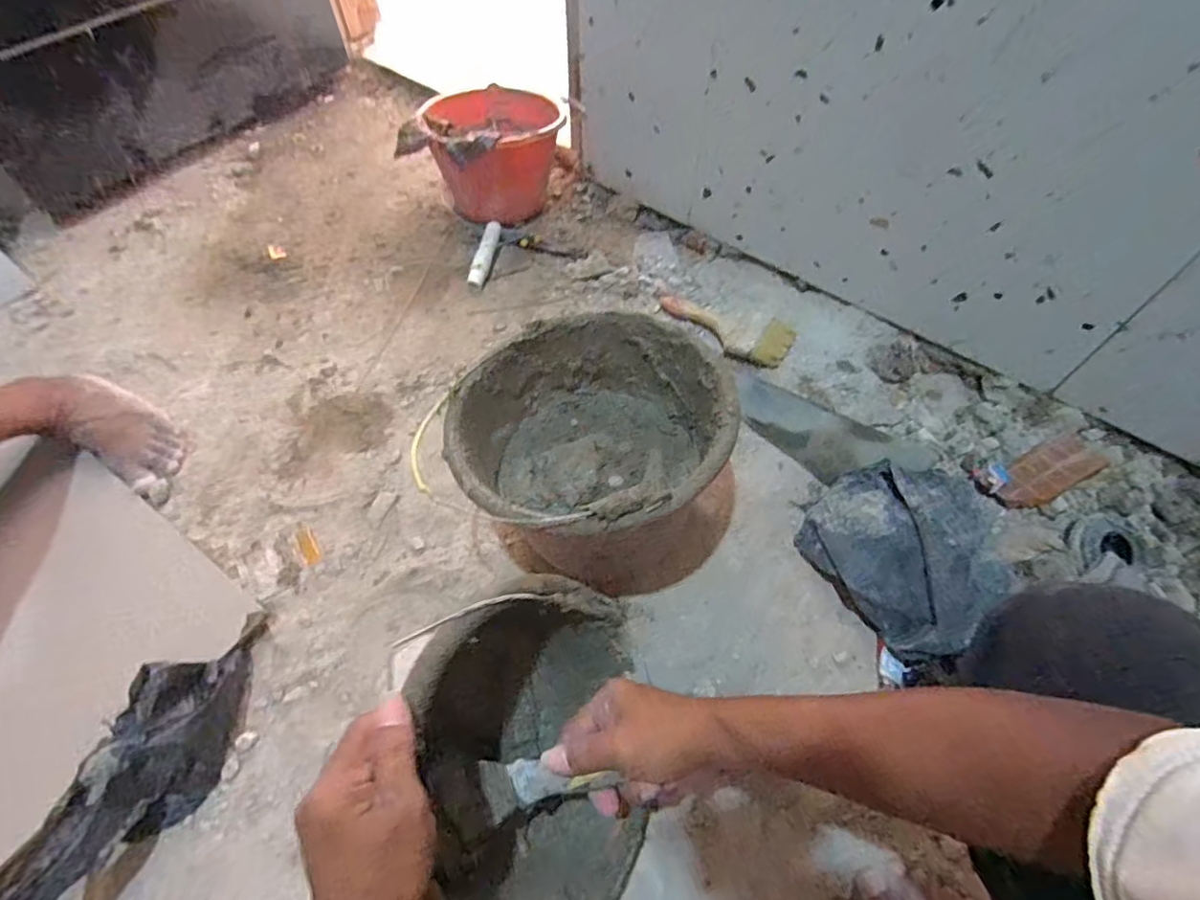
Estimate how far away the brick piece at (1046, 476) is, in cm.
73.0
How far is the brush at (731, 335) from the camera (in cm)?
85.4
